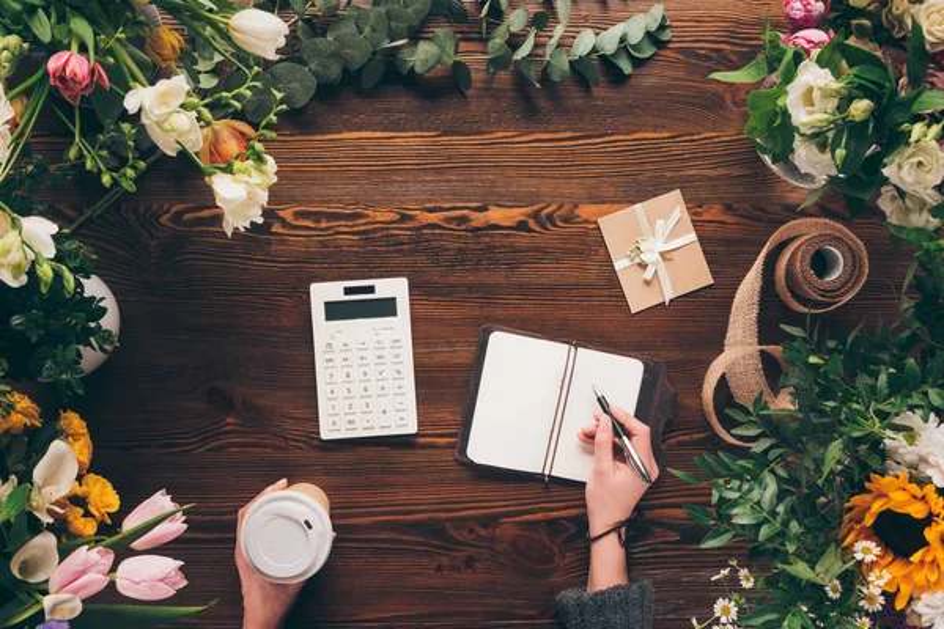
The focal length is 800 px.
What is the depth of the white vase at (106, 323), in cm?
105.5
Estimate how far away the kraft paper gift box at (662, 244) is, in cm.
120.4
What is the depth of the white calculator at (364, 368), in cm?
117.5
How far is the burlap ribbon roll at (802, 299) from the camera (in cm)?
116.2
